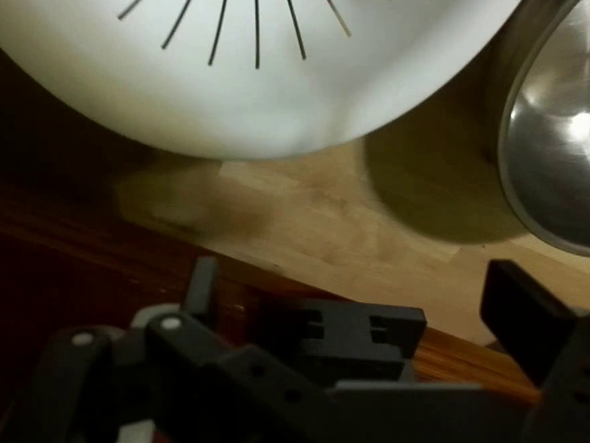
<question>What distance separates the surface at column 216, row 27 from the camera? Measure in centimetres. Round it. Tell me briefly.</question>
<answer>Roughly 30 centimeters from the viewpoint.</answer>
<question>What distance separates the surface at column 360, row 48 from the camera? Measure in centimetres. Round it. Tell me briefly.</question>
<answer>Roughly 27 centimeters from the viewpoint.</answer>
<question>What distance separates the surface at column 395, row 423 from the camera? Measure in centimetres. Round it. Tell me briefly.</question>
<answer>Roughly 9 centimeters from the viewpoint.</answer>
